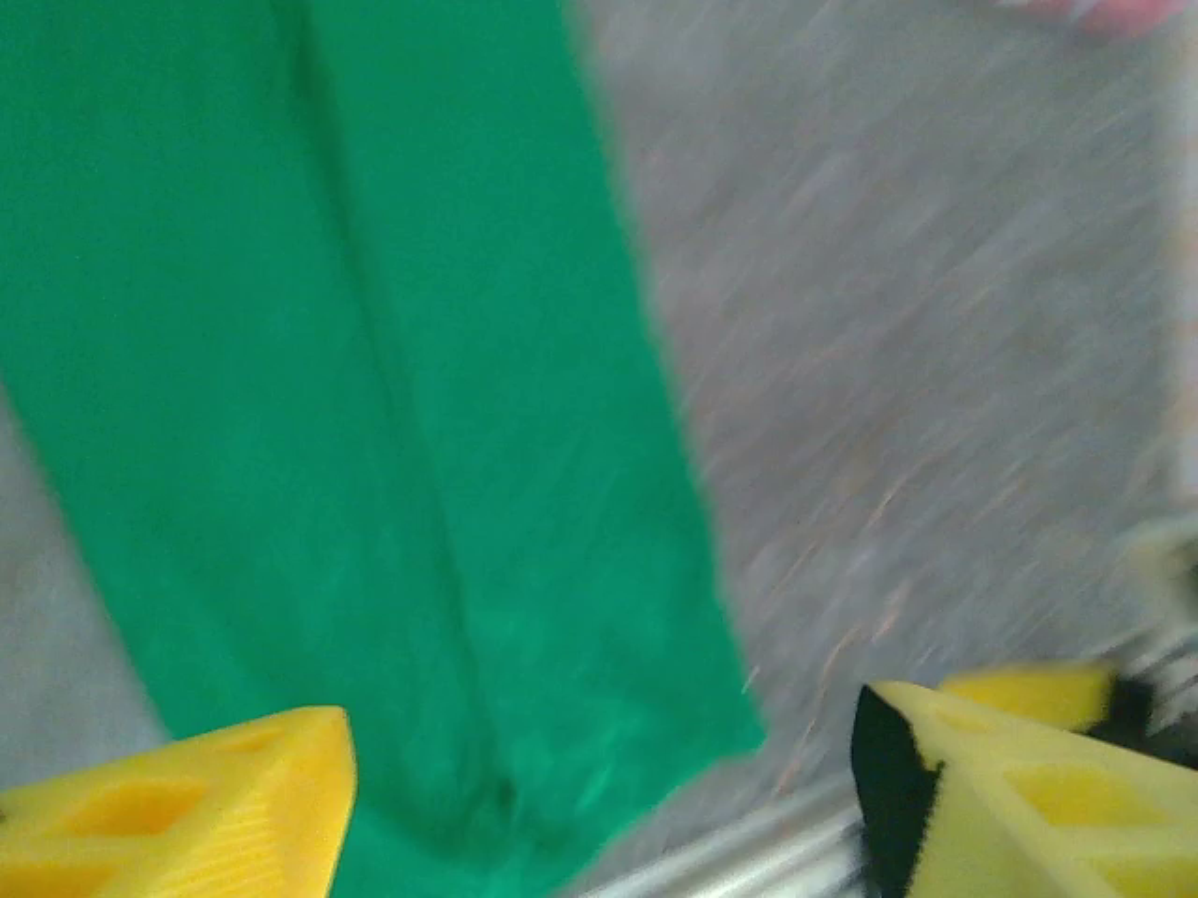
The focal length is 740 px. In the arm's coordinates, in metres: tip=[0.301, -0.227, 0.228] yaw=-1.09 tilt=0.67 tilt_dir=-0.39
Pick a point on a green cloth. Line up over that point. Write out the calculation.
Green cloth: at (334, 382)
Spot straight below the gripper: (318, 531)
Gap right in the image ≈ 0.007 m
Gap up in the image ≈ 0.054 m
Image right, in the arm's axes = (cos(yaw), sin(yaw)) = (cos(-1.09), sin(-1.09)) = (0.462, -0.887)
Image up, in the arm's axes = (-sin(yaw), cos(yaw)) = (0.887, 0.462)
Move = gap right × image right + gap up × image up = 0.007 × (0.462, -0.887) + 0.054 × (0.887, 0.462) = (0.051, 0.019) m
Target = tip + move = (0.301, -0.227) + (0.051, 0.019) = (0.352, -0.208) m
Length of the move = √(0.051² + 0.019²) = 0.054 m
Lined up already (within 0.02 m)? 0.054 ≥ 0.02, so no
